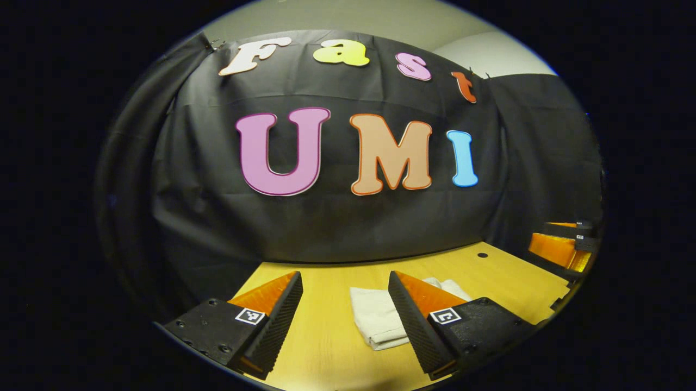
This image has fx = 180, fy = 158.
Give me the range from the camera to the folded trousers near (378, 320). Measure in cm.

33.7

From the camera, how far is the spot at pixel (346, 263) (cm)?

66.7

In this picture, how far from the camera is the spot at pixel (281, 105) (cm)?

45.4

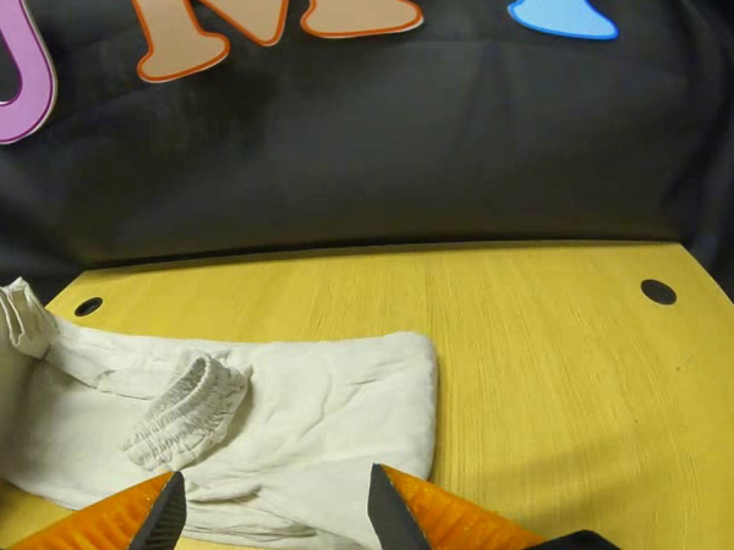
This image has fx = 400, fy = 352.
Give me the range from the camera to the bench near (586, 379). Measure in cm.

31.8

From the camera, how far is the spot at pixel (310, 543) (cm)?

20.0

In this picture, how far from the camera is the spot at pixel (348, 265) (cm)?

54.1

